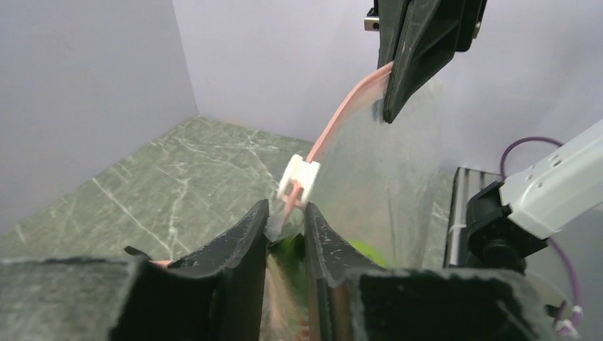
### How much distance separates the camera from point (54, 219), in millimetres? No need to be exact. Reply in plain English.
Point (54, 219) has a depth from the camera of 562mm.

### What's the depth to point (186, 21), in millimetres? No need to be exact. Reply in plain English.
Point (186, 21) lies at roughly 748mm from the camera.

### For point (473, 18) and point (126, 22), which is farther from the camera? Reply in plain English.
Seen from the camera, of point (473, 18) and point (126, 22) the further one is point (126, 22).

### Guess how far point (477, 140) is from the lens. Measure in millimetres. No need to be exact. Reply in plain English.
Seen from the camera, point (477, 140) lies at a depth of 617mm.

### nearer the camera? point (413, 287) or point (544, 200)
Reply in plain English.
Comparing point (413, 287) and point (544, 200), the smaller distance from the camera belongs to point (413, 287).

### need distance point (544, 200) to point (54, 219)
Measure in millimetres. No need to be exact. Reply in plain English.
The straight-line distance between point (544, 200) and point (54, 219) is 752mm.

